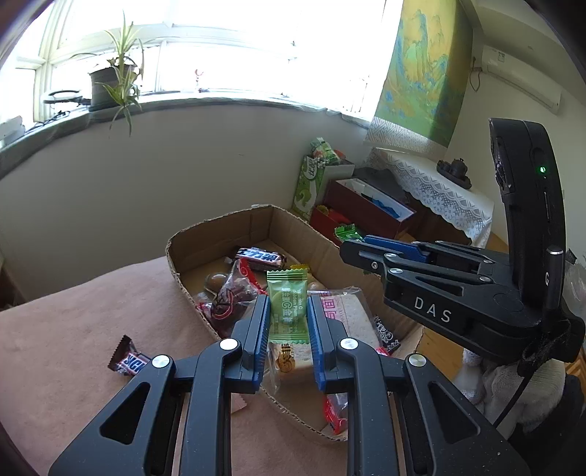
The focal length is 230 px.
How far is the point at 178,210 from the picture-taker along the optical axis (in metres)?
0.644

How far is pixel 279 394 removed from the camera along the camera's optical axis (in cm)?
17.6

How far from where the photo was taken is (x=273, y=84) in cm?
126.3

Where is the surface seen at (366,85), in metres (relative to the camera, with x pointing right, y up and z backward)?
(0.707, 1.450, -1.602)

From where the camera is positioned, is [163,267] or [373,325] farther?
[163,267]

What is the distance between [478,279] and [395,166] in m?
1.087

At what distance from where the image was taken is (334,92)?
156.4 cm

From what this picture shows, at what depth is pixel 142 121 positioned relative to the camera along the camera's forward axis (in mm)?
420

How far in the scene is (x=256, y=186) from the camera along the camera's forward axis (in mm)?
790

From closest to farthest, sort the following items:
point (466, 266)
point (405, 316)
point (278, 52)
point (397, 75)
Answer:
point (466, 266) → point (405, 316) → point (397, 75) → point (278, 52)

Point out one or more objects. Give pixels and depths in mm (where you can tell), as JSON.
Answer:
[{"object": "light green candy packet", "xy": [286, 305], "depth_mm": 119}, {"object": "cardboard box", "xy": [219, 234], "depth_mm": 286}, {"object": "brown table cover", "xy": [73, 347]}, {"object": "lace-covered table", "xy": [432, 186]}, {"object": "chocolate bar", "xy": [262, 257], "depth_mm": 282}]

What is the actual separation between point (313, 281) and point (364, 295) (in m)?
0.071

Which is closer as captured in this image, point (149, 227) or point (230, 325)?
point (230, 325)

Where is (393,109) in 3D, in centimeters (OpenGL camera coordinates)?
(52.8, 67.7, -90.1)

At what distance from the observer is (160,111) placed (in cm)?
43.7

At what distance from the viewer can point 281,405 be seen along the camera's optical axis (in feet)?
0.394

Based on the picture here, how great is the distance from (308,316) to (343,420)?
103mm

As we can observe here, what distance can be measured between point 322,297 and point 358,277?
0.212ft
